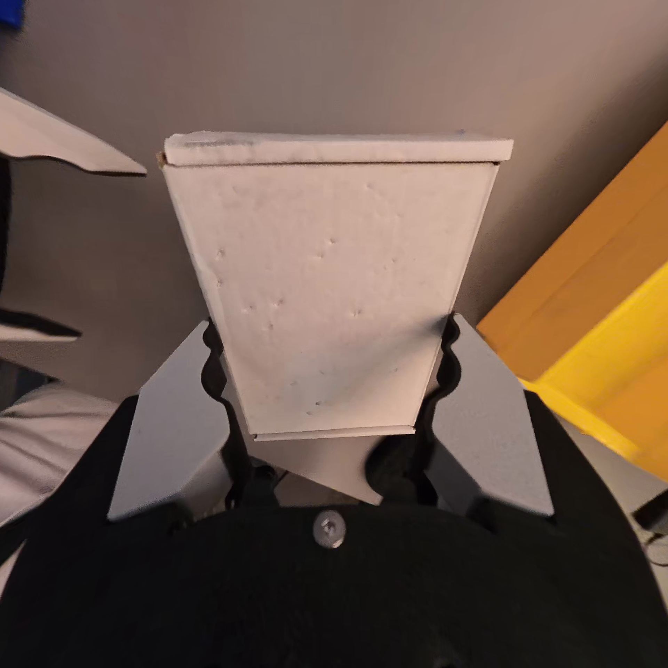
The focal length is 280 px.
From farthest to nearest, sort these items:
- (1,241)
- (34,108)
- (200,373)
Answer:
(1,241) > (34,108) > (200,373)

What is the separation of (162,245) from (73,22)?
135 millimetres

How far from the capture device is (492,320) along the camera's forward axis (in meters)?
0.25

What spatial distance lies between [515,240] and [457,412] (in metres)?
0.22

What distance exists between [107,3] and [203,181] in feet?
0.65

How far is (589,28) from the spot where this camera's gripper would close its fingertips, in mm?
251

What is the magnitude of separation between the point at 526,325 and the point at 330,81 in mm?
220

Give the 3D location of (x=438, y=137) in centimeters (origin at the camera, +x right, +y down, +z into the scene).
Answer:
(3.5, -6.6, 9.4)

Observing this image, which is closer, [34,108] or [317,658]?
[317,658]

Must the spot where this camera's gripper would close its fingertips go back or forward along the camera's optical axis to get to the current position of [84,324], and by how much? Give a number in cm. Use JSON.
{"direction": "forward", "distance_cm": 10.3}

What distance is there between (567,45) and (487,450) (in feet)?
0.90

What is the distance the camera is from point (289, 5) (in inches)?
6.82

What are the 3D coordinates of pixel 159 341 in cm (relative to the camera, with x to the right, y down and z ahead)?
(-16.5, 0.7, 26.5)

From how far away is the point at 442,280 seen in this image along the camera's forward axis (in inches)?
4.53

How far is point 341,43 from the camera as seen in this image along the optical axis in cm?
18.1

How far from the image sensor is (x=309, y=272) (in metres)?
0.11

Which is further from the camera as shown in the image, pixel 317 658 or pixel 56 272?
pixel 56 272

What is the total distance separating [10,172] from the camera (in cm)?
20.5

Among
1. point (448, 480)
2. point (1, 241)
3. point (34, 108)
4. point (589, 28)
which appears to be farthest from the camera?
point (1, 241)

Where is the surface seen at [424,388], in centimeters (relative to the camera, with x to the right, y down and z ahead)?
(4.9, 2.9, 15.3)

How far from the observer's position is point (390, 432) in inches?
6.81

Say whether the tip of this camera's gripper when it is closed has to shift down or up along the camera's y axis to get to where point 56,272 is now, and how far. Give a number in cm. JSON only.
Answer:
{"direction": "up", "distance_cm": 3.9}

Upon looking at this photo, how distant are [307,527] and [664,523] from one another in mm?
654

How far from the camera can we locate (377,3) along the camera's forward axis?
0.17 m

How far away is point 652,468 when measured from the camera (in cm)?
25.7

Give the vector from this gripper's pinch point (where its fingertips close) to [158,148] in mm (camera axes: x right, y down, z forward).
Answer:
(-125, -121, 49)

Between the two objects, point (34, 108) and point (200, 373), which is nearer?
point (200, 373)
